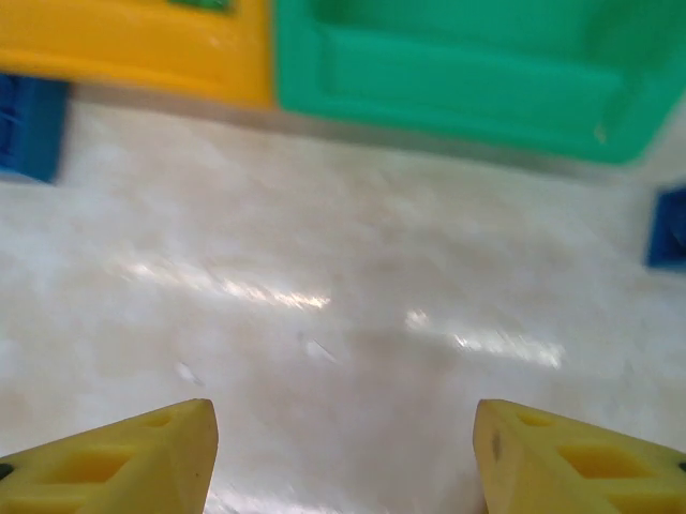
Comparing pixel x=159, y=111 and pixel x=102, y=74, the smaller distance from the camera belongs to pixel x=102, y=74.
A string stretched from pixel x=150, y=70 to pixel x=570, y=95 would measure 136 mm.
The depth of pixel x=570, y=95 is 126 mm.
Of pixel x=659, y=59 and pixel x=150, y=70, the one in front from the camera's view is pixel x=659, y=59.
